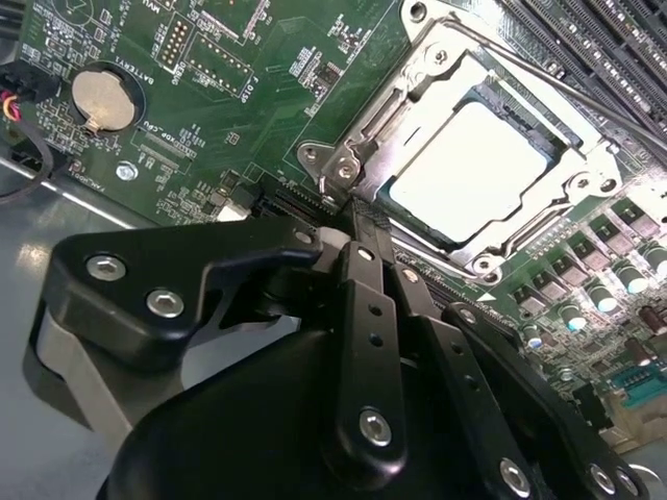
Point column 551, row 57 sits 12.6 cm from the camera.
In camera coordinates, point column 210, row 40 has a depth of 12.9 cm.
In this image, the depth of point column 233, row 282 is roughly 9.7 cm.
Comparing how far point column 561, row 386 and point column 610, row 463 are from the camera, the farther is point column 561, row 386.
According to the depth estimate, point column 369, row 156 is 14.4 cm from the camera.
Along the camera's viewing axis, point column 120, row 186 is 16.1 cm out.
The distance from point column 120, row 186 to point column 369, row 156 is 9.8 cm.
